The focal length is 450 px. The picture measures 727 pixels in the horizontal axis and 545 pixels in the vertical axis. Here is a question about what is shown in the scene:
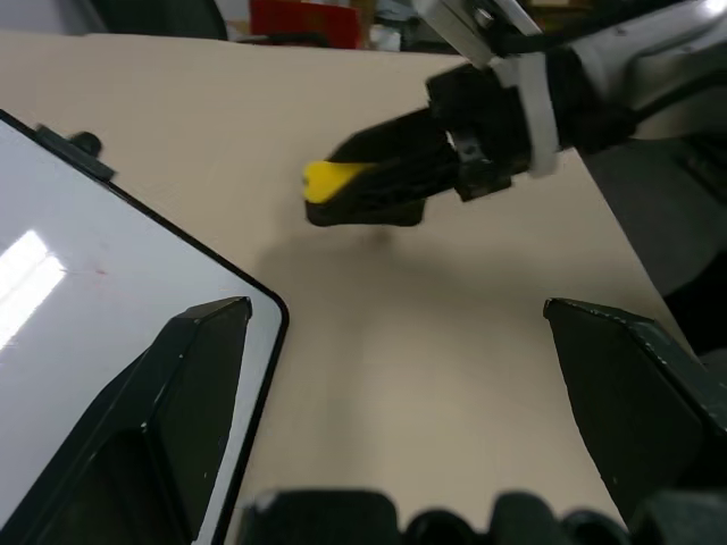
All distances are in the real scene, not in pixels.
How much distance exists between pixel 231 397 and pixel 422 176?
16.5 cm

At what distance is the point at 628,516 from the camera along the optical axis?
71mm

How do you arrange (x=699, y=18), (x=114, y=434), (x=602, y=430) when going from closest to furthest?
1. (x=114, y=434)
2. (x=602, y=430)
3. (x=699, y=18)

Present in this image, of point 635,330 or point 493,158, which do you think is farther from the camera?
point 493,158

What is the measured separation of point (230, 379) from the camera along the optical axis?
0.296 feet

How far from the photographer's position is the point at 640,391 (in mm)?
69

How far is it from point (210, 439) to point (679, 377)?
7.4cm

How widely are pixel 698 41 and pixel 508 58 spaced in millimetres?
86

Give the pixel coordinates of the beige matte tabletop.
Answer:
(432, 342)

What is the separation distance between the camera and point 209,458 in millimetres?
76

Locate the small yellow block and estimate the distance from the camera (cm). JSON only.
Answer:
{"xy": [332, 181], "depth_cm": 24.5}

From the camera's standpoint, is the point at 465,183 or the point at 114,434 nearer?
the point at 114,434

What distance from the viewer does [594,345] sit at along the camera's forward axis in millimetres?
83

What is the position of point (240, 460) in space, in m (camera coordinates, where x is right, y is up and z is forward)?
(-0.057, -0.086, 0.205)

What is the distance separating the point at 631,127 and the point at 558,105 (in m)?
0.040

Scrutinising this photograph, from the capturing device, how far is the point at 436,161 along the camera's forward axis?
0.225 m

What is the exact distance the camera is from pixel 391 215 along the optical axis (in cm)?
25.3

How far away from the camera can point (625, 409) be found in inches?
2.86

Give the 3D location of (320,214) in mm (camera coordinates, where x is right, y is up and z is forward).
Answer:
(-23, 32, 242)
